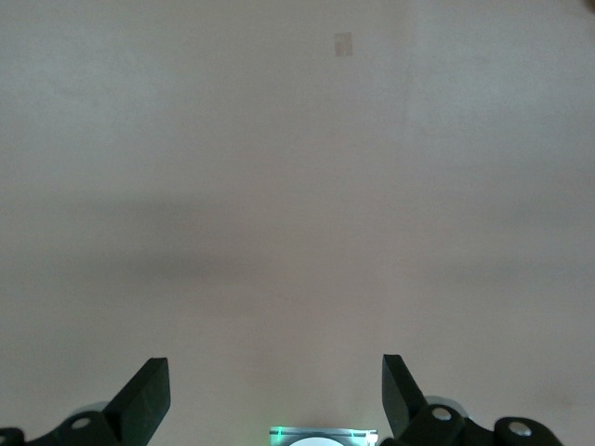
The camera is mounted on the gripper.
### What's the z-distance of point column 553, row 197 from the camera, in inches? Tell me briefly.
Close to 21.2 in.

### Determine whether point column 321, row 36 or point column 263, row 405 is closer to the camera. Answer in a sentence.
I'd say point column 321, row 36.

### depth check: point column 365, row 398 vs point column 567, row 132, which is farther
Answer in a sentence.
I'd go with point column 365, row 398.

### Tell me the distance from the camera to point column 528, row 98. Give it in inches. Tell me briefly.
Maybe 19.9 in.

